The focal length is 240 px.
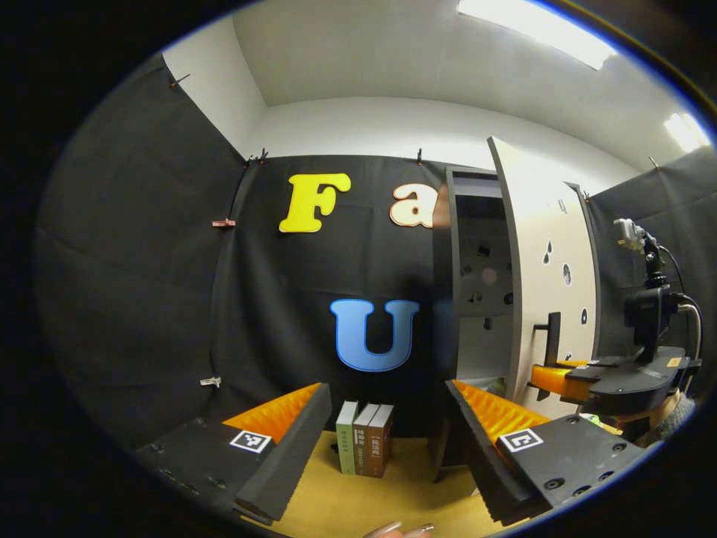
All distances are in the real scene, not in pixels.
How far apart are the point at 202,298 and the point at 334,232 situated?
61.1 centimetres

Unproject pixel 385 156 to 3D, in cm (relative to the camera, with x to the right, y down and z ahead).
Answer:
(11.7, -63.0, 105.5)

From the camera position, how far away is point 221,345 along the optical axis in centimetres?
80.4

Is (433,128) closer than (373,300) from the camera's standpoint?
No

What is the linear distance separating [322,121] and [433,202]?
1040 mm

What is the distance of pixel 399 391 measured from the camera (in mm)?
813

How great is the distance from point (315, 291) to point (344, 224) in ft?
1.07

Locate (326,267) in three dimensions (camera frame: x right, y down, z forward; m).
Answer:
(-0.124, -0.005, 0.926)

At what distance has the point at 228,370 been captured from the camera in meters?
0.81

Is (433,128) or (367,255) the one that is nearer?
(367,255)

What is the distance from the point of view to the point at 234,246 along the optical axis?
916 mm

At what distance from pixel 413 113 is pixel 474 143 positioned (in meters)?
0.51

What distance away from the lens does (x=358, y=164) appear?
1.03m

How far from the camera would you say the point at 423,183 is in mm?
1017

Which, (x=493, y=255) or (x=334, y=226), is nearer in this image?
(x=493, y=255)

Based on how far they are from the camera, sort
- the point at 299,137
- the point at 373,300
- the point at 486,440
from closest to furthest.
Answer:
the point at 486,440 < the point at 373,300 < the point at 299,137

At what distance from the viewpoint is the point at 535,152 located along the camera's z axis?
4.191 feet

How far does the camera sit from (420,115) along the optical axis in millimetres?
1340

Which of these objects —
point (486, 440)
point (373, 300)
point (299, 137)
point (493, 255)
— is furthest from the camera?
point (299, 137)

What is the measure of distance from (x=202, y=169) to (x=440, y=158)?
1.14 meters

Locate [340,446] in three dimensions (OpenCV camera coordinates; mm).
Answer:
(-68, 546, 481)

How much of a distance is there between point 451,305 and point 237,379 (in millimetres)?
900

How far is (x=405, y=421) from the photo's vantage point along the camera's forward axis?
2.528ft
